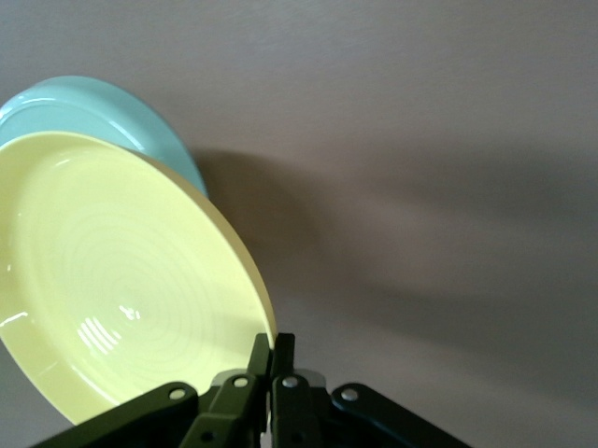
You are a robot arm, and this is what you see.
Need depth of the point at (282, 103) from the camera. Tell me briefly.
The point at (282, 103) sits about 207 millimeters away.
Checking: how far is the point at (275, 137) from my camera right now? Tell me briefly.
The camera is 216 millimeters from the point at (275, 137).
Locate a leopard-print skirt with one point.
I can't spot any leopard-print skirt.
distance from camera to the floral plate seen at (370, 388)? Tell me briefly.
I don't see any floral plate in this image.
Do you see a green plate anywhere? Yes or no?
Yes.
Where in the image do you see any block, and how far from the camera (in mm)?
The camera can't see the block from here.
